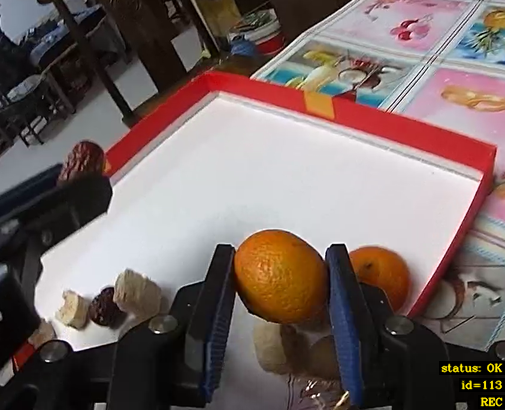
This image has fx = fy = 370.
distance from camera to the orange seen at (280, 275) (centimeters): 10.2
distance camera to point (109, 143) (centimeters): 229.8
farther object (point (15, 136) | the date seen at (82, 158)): point (15, 136)
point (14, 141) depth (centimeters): 347.7
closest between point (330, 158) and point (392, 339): point (392, 339)
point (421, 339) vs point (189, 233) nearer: point (421, 339)
